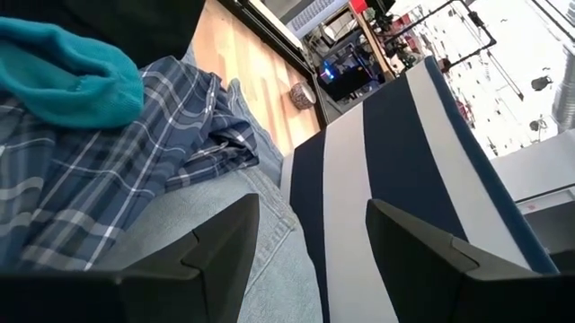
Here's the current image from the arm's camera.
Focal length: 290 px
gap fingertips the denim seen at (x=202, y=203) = 0.117m
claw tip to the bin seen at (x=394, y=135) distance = 0.225m
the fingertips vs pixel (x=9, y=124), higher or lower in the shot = lower
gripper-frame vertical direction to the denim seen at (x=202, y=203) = down
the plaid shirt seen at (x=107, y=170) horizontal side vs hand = left
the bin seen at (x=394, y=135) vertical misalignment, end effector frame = 0.024m down
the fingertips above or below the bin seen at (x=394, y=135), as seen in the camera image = below
